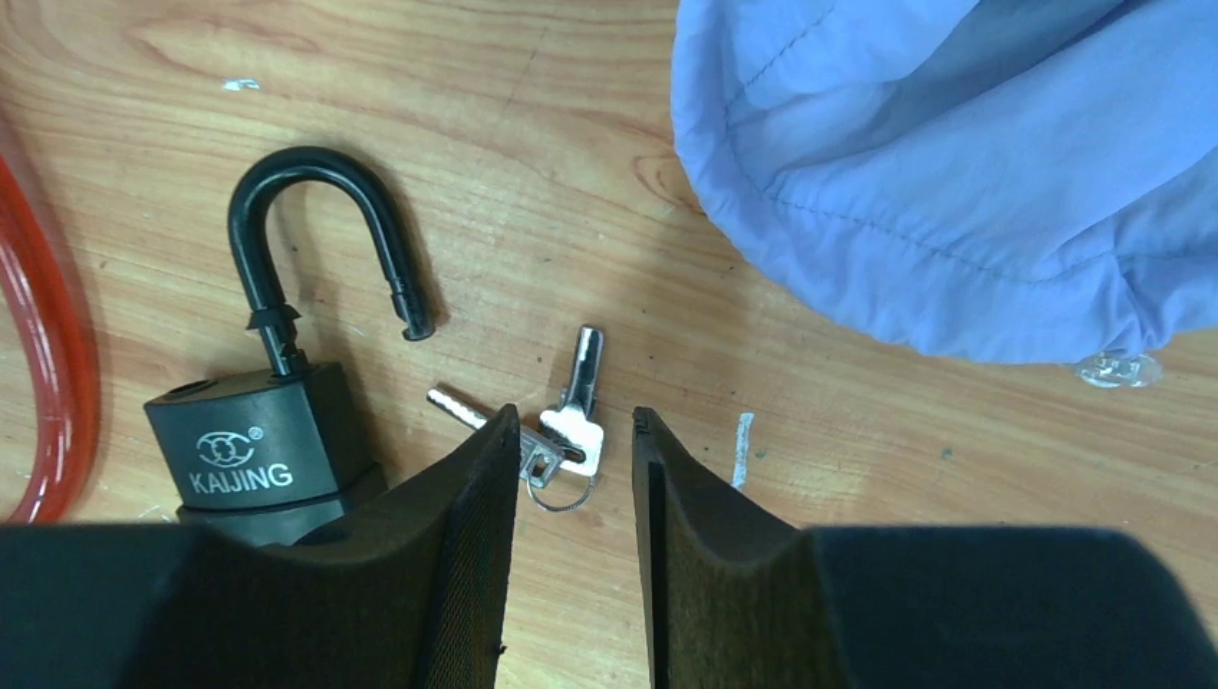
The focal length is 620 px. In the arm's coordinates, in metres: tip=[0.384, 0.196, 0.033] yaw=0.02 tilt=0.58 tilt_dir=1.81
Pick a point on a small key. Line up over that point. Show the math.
Small key: at (543, 455)
Where the gripper would land: (587, 401)
Gap right in the image ≈ -0.012 m
Gap up in the image ≈ -0.017 m
Image right, in the arm's axes = (cos(yaw), sin(yaw)) = (cos(0.02), sin(0.02)) = (1.000, 0.020)
Image up, in the arm's axes = (-sin(yaw), cos(yaw)) = (-0.020, 1.000)
Move = gap right × image right + gap up × image up = -0.012 × (1.000, 0.020) + (-0.017) × (-0.020, 1.000) = (-0.012, -0.017) m
Goal = tip + move = (0.384, 0.196) + (-0.012, -0.017) = (0.372, 0.179) m
Distance to move = √((-0.012)² + (-0.017)²) = 0.021 m
Lined up already (within 0.02 m)? 0.021 ≥ 0.02, so no
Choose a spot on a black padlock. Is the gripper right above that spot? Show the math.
Black padlock: at (260, 431)
Where the gripper would land: (587, 401)
Gap right in the image ≈ -0.078 m
Gap up in the image ≈ -0.003 m
Image right, in the arm's axes = (cos(yaw), sin(yaw)) = (cos(0.02), sin(0.02)) = (1.000, 0.020)
Image up, in the arm's axes = (-sin(yaw), cos(yaw)) = (-0.020, 1.000)
Move = gap right × image right + gap up × image up = -0.078 × (1.000, 0.020) + (-0.003) × (-0.020, 1.000) = (-0.078, -0.005) m
Goal = tip + move = (0.384, 0.196) + (-0.078, -0.005) = (0.306, 0.191) m
Distance to move = √((-0.078)² + (-0.005)²) = 0.078 m
Lined up (within 0.02 m)? 0.078 ≥ 0.02, so no
